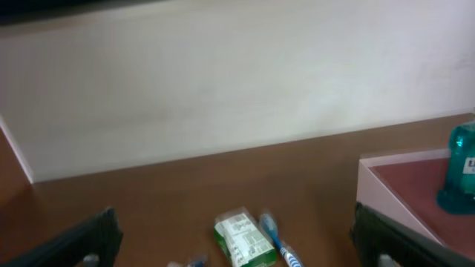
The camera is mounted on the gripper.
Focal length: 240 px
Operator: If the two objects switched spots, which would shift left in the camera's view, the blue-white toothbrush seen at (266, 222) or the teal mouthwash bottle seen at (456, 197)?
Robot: the teal mouthwash bottle
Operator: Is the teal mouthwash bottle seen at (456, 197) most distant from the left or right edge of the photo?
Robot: left
